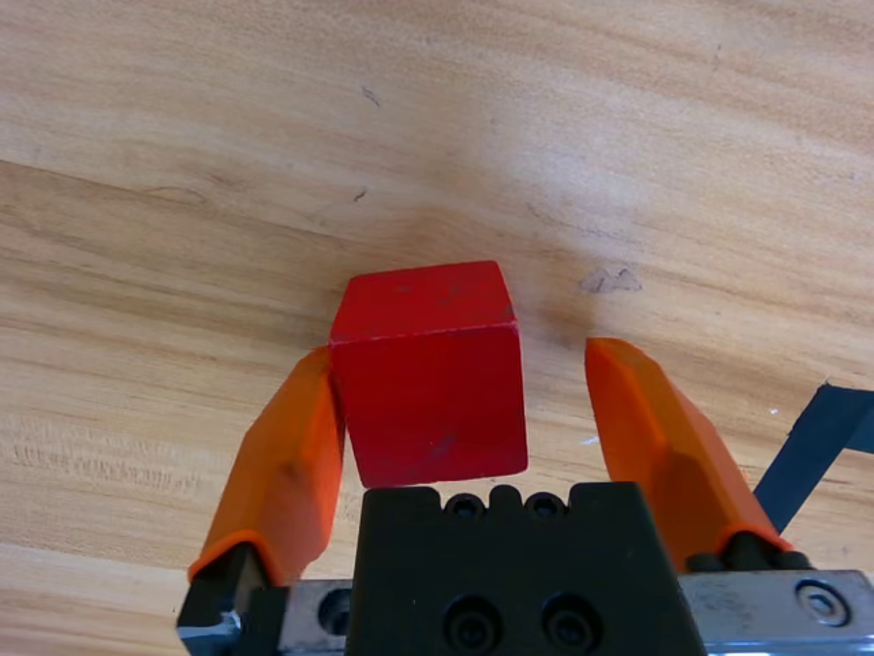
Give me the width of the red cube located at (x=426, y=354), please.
0.039 m

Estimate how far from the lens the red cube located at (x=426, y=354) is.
0.111 m

